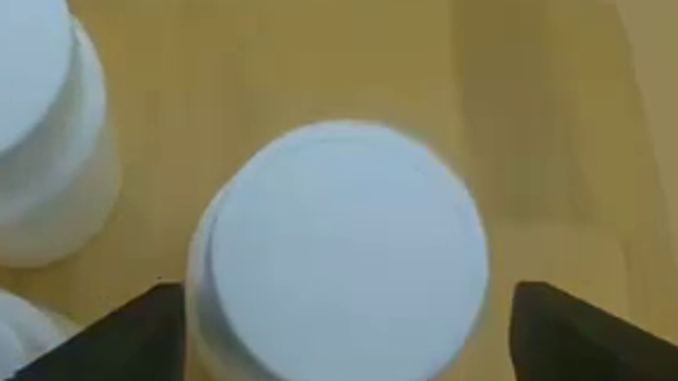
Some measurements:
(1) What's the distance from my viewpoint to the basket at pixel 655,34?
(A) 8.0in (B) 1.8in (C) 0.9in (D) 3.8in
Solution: A
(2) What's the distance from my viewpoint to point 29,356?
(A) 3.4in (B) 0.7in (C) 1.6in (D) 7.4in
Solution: A
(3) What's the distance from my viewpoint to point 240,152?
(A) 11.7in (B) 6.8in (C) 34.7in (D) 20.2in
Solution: B
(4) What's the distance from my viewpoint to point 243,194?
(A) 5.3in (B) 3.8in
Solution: B
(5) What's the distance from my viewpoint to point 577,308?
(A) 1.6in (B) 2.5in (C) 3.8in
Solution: C
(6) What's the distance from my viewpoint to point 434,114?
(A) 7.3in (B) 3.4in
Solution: A
